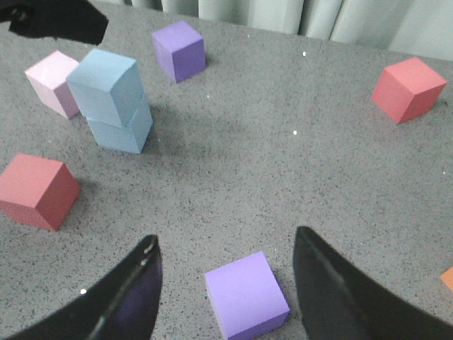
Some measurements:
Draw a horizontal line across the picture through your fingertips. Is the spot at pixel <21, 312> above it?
No.

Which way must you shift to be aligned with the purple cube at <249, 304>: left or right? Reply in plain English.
Right, I think.

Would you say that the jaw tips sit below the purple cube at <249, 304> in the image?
No.

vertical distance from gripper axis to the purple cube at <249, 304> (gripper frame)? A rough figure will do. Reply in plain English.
Nudge it 6 inches down.

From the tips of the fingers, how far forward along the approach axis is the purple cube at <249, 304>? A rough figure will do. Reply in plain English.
The purple cube at <249, 304>: 6 inches.

